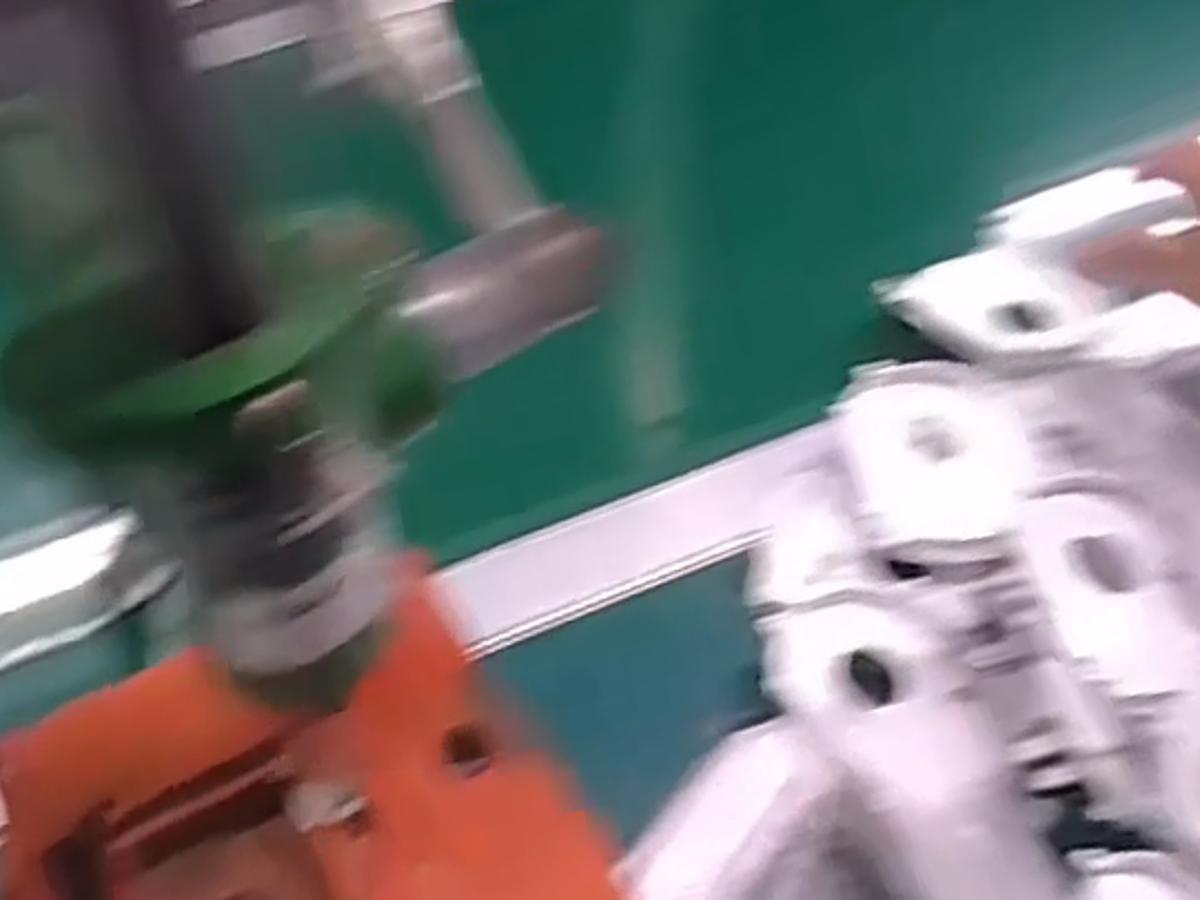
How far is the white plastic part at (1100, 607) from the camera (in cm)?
42.6
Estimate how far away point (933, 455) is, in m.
0.470
